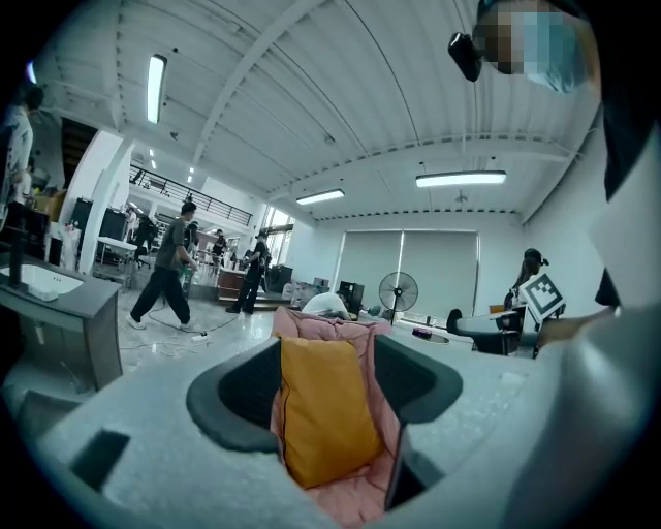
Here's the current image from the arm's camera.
> Judging by depth only, is the spot at pixel (434, 247) nearer to the viewer than the spot at pixel (434, 187)? (Y/N)
N
> Of the spot at pixel (228, 338) and the spot at pixel (412, 272), which sits deeper in the scene?
spot at pixel (412, 272)
> Compute the depth of the spot at pixel (346, 339) in camera coordinates. (Unit: feet)
2.4
> Depth reading at the spot at pixel (263, 294) (feet)?
13.5
> please estimate depth for the spot at pixel (459, 204)
(Unit: feet)
8.3
